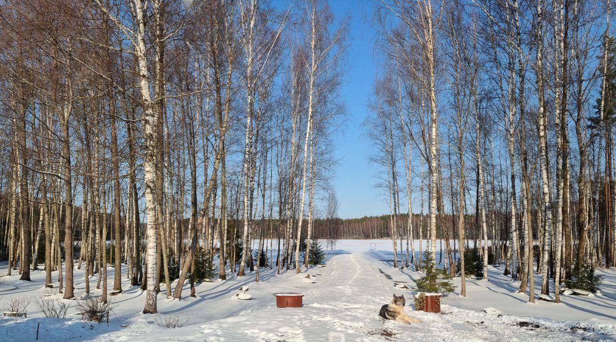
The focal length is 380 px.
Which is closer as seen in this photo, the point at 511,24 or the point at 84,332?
the point at 84,332

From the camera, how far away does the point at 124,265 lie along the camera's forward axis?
3056cm

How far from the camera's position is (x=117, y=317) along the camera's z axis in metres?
8.29

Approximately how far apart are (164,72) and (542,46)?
9.61 metres

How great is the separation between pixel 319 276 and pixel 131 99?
41.3 ft

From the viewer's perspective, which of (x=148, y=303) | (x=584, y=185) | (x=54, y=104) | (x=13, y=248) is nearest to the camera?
(x=148, y=303)

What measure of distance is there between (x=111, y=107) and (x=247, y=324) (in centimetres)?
799

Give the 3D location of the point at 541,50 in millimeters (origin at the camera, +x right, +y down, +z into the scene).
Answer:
(6012, -3102, 9734)

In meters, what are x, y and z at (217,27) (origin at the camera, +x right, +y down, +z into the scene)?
(-2.82, -4.47, 11.78)

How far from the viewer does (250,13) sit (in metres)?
13.4

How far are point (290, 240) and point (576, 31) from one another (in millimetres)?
19941

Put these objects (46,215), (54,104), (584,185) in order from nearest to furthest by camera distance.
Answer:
(54,104), (46,215), (584,185)

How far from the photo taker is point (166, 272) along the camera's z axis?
12.0 m

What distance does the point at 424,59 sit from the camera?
11922 millimetres

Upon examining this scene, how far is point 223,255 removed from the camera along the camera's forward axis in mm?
16609

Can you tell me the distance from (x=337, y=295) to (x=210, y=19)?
926cm

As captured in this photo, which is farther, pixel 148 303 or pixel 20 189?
pixel 20 189

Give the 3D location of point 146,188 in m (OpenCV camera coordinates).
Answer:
(-3.51, 0.37, 8.20)

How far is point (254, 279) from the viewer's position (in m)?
16.9

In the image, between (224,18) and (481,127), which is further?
(481,127)

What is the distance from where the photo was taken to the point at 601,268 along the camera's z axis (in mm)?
19609

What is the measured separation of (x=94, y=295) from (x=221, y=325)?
8.32m

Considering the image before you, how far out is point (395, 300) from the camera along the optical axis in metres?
8.62
